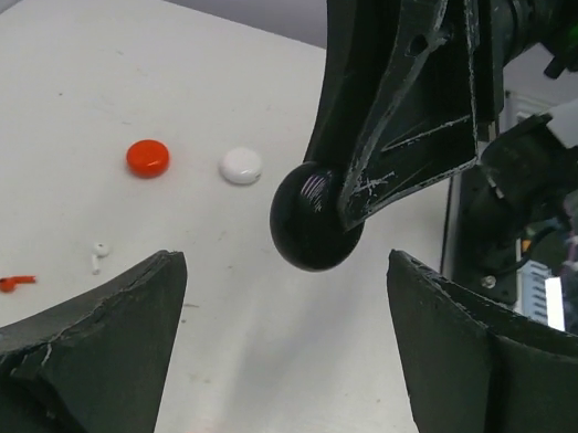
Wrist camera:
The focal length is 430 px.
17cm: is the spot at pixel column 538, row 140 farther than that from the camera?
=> yes
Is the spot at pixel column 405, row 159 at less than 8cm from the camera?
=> no
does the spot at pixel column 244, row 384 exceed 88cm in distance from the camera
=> no
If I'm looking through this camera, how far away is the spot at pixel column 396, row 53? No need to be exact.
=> about 18cm
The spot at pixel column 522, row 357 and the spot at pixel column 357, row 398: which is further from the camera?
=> the spot at pixel column 357, row 398
